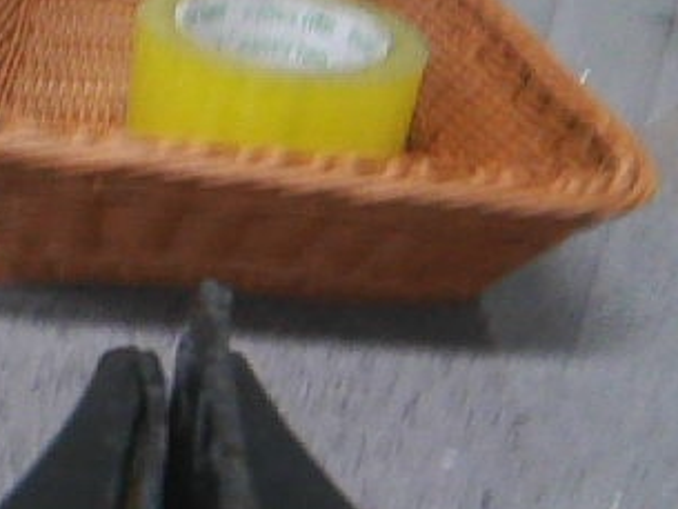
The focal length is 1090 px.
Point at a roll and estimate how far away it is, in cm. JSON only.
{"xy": [318, 45], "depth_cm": 44.1}
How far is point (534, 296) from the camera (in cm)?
37.8
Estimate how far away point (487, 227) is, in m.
0.318
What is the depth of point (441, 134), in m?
0.444
